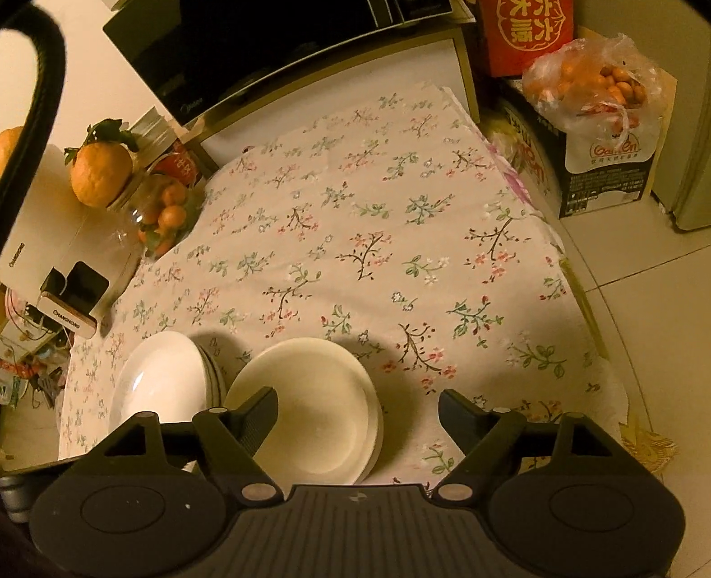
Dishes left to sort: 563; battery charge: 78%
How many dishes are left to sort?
There are 563 dishes left to sort.
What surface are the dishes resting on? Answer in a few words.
A table with a floral cloth
Looking at this photo, what's the depth of the floral tablecloth near (x=402, y=247)?
Roughly 28.5 cm
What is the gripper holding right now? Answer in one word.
Nothing
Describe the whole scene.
A dark gripper reaches over a table covered with a pale cloth printed with small flowers and leafy sprigs, where white dishes sit close to it. Orange fruit, a jar and a white Canon device are on the left, and a dark screen stands at the back. On the right, a bag of orange fruit rests on a box on the tiled floor.
